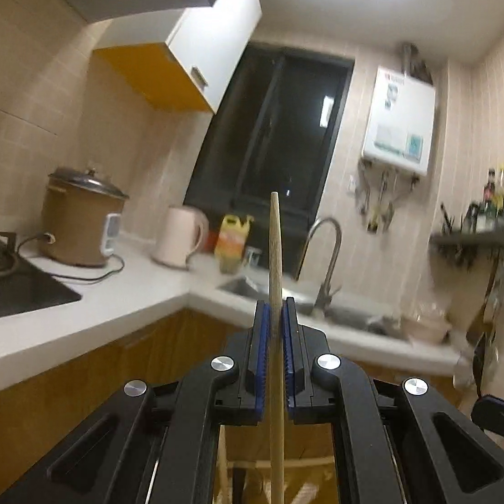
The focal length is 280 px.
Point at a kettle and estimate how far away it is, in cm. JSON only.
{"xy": [179, 237], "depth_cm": 101.7}
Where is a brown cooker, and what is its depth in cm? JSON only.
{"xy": [79, 221], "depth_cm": 59.8}
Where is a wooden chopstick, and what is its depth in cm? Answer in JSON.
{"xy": [276, 258], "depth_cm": 14.7}
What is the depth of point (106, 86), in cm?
82.6
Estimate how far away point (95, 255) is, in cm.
65.6
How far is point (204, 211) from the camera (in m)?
1.482
